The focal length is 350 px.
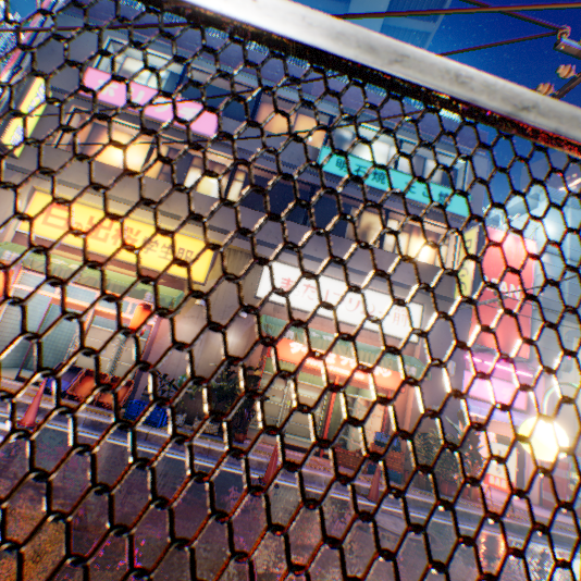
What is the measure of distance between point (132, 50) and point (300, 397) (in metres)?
14.0

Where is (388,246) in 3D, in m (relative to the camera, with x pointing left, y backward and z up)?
(-3.51, -12.59, 1.60)

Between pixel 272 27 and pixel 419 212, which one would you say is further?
pixel 419 212

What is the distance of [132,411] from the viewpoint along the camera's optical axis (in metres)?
8.40

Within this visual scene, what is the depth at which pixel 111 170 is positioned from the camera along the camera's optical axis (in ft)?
34.9

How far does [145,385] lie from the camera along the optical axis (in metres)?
9.81

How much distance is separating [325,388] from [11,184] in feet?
1.53

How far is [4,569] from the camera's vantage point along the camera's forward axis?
2.76 m

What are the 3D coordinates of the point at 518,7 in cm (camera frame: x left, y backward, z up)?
(-190, -292, 237)

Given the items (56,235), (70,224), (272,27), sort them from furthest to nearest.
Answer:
1. (56,235)
2. (272,27)
3. (70,224)

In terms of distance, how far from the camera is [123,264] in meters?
10.6

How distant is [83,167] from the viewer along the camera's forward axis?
10495mm

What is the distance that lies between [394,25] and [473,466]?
963 inches

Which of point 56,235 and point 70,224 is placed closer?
point 70,224

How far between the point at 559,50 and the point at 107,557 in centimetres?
729

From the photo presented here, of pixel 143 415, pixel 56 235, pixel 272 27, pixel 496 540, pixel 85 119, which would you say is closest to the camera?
pixel 143 415

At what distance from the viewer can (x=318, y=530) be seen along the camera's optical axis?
5382 millimetres

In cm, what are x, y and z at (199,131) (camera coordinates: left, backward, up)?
(303, -1133, 529)

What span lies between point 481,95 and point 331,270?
35.5ft

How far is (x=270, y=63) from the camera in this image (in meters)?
12.6

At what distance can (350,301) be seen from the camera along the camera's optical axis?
37.2 ft

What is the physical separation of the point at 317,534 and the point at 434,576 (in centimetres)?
165

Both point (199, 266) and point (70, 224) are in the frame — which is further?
point (199, 266)
